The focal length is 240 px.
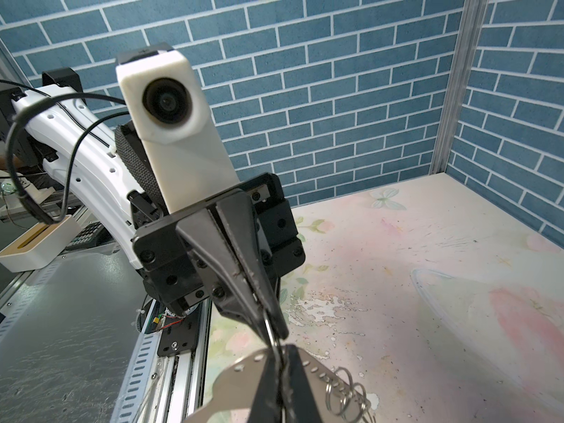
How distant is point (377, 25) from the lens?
1.874ft

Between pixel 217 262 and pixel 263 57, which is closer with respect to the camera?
pixel 217 262

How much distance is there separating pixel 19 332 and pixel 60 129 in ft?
1.805

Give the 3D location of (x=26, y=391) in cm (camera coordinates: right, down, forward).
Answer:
(-45.9, 30.1, 41.1)

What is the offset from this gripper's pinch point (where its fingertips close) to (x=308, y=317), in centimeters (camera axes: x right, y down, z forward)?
(5.2, 13.3, 34.7)

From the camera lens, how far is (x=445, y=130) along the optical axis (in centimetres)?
71.8

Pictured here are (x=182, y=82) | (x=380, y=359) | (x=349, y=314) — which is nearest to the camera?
(x=182, y=82)

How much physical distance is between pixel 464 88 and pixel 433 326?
602mm

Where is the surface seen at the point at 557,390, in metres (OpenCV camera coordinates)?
(0.363, 0.220, 0.305)

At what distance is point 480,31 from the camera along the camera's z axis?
1.929ft

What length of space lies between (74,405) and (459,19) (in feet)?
3.560

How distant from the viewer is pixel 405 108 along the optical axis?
2.244ft

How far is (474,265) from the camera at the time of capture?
1.547 feet

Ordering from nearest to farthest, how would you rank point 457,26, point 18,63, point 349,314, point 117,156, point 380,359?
point 117,156, point 380,359, point 349,314, point 18,63, point 457,26

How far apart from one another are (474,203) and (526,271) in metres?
0.210

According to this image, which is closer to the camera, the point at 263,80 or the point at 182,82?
the point at 182,82

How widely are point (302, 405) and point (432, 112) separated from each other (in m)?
0.834

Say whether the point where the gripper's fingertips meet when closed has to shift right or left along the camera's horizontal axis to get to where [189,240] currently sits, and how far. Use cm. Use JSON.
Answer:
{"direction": "left", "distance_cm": 4.6}

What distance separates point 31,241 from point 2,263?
78mm

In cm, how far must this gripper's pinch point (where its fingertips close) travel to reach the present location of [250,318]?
1.8

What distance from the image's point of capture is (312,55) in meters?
0.582

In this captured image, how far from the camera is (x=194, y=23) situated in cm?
51.5

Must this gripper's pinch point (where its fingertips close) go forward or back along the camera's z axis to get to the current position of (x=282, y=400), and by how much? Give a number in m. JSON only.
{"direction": "back", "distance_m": 0.022}

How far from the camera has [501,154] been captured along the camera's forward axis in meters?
0.591

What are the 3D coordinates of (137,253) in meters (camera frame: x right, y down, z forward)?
(-0.077, 0.021, 0.125)

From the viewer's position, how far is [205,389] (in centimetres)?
36.8

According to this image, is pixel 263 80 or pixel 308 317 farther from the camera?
pixel 263 80
